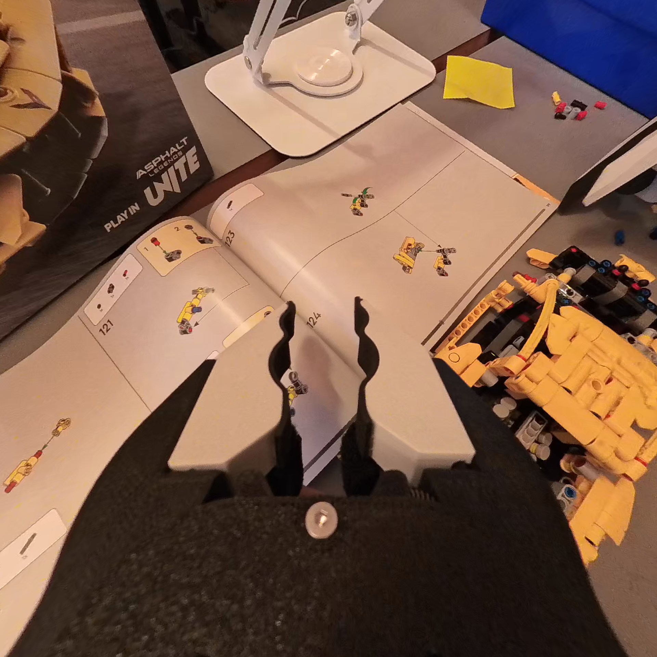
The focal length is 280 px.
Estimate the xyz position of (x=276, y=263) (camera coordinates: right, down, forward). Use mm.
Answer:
(-38, -47, 199)

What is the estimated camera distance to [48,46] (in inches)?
5.33

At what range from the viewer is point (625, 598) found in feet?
0.527

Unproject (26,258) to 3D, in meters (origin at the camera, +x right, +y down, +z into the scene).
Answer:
(-0.194, -0.045, 0.177)

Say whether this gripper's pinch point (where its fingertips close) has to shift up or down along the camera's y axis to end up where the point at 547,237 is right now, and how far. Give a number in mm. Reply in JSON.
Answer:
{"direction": "up", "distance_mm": 67}

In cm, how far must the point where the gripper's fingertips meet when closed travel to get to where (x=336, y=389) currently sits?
5.2

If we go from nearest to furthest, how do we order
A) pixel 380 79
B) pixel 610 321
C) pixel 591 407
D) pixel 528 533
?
pixel 528 533
pixel 591 407
pixel 610 321
pixel 380 79

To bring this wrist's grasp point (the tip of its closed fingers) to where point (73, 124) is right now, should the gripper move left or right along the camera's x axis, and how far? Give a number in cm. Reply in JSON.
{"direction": "left", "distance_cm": 14.6}

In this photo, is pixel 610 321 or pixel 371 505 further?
pixel 610 321

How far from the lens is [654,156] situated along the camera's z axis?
185 mm

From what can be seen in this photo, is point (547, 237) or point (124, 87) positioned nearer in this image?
point (124, 87)

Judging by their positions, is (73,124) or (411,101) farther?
(411,101)

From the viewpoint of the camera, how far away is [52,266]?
191 millimetres

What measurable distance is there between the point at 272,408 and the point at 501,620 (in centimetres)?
5.7

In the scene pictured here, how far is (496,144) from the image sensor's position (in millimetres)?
284

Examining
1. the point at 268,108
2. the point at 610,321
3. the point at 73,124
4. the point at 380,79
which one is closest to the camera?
the point at 73,124

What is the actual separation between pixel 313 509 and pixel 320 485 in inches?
5.49

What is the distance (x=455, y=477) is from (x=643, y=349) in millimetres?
221

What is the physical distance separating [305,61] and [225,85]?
3.62 inches

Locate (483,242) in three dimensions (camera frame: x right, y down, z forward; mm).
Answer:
(136, -75, 241)

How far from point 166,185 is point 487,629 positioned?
11.18 inches

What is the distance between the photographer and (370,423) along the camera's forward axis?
73mm

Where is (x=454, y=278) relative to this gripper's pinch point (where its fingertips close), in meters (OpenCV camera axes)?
(0.102, -0.026, 0.071)

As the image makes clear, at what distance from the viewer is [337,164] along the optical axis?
26.4 cm

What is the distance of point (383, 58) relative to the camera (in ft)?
1.051

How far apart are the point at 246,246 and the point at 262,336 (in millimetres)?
126

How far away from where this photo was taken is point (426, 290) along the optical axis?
0.209 m
